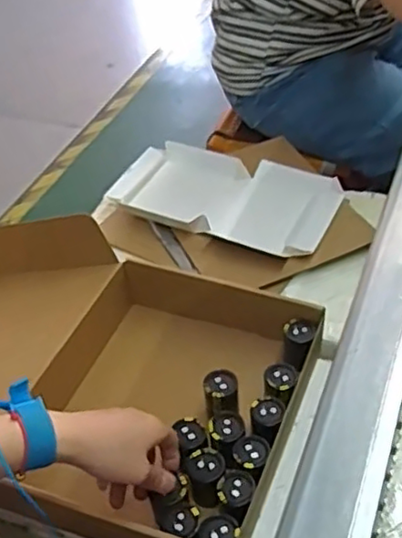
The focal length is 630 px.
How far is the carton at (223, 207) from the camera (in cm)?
86.7
